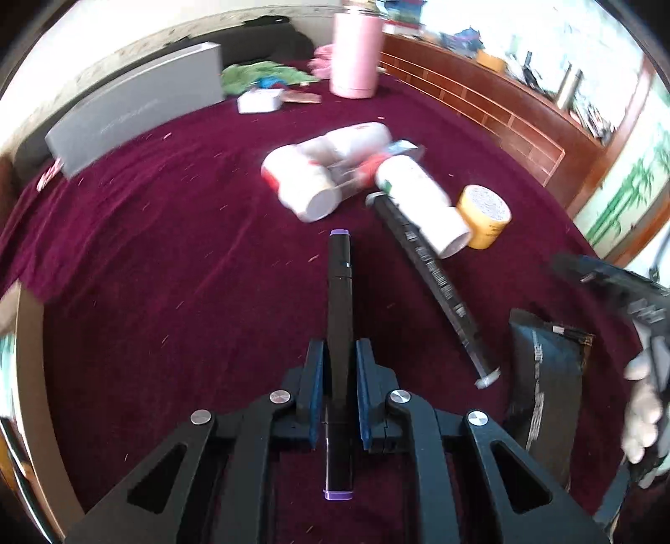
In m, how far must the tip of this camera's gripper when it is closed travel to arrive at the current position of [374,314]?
0.029

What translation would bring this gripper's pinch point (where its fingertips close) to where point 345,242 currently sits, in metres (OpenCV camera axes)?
(0.005, -0.057, 0.012)

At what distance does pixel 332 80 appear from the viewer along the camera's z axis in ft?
0.970

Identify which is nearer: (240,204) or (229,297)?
(229,297)

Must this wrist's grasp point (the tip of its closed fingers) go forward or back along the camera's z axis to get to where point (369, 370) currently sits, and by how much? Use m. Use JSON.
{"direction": "back", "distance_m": 0.040}

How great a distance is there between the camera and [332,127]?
0.247 m

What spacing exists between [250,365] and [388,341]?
0.241 feet

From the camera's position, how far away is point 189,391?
109 millimetres

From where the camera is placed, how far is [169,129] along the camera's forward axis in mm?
246

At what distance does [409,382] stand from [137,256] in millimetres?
199

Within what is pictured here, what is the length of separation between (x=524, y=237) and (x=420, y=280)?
0.132 m

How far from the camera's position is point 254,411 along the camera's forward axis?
67mm

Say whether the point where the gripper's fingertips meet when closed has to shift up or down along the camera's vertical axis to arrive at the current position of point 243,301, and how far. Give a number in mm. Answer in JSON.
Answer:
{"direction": "up", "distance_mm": 25}

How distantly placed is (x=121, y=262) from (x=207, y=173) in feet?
0.356

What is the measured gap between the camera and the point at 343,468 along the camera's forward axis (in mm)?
81

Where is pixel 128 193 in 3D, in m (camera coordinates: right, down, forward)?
(-0.206, -0.089, 0.181)

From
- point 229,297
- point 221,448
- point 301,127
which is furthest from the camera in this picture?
point 301,127

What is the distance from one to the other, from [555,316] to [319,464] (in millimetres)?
197

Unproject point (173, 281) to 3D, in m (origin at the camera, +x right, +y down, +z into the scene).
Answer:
(-0.103, -0.001, 0.140)

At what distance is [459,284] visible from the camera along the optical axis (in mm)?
155

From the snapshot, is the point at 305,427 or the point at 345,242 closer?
the point at 305,427

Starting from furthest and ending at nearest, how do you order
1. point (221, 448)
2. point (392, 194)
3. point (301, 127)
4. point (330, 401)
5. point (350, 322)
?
point (301, 127) → point (392, 194) → point (350, 322) → point (330, 401) → point (221, 448)

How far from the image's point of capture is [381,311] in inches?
5.57

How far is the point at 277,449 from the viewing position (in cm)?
6.1

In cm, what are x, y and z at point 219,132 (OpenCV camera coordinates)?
(-13.4, -17.3, 23.5)

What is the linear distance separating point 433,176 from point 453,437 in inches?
8.57

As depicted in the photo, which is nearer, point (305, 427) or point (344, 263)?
point (305, 427)
